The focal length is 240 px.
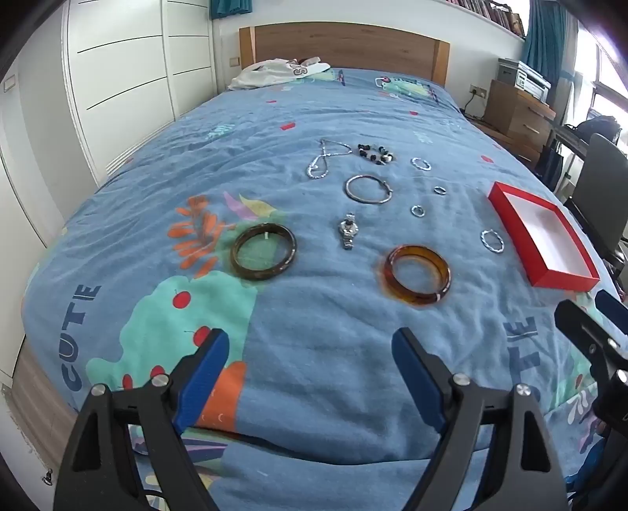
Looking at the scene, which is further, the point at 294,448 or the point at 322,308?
the point at 322,308

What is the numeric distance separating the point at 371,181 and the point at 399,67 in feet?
5.498

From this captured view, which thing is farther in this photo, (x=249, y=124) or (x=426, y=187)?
(x=249, y=124)

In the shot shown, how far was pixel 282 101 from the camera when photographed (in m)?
0.744

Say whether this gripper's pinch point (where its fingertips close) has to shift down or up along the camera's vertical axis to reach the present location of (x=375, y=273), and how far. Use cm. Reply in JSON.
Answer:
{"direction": "up", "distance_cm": 2.5}

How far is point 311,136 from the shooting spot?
453 mm

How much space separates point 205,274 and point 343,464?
9.03 inches

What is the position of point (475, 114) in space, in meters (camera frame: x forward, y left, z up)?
(1.395, -1.401, 1.282)

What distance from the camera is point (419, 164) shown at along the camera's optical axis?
1.304ft

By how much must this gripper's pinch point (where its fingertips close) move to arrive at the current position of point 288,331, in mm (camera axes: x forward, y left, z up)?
(72, 20, -23)

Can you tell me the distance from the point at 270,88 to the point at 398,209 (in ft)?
3.752

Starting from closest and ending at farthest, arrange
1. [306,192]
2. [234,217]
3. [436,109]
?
1. [234,217]
2. [306,192]
3. [436,109]

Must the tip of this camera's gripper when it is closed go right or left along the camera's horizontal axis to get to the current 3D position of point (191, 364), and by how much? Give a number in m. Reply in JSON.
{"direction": "left", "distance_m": 0.046}

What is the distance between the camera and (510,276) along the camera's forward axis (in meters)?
0.232

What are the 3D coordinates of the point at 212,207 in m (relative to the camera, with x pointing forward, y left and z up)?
(0.312, 0.138, 0.080)

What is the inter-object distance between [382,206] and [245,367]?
258 mm

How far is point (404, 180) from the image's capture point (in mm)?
354

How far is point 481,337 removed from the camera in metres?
0.190

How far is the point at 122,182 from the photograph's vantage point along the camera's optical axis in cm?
42.9

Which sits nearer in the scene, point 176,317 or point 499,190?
point 176,317

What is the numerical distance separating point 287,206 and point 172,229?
16.5 cm

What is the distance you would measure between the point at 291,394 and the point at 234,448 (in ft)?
0.209

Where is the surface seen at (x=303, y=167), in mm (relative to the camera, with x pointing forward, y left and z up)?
(370, 13, 158)

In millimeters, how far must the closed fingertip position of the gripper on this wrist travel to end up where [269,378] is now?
80

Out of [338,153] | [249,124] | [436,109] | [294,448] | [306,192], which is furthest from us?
[436,109]

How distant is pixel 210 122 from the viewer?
600mm

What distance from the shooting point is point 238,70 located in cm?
142.1
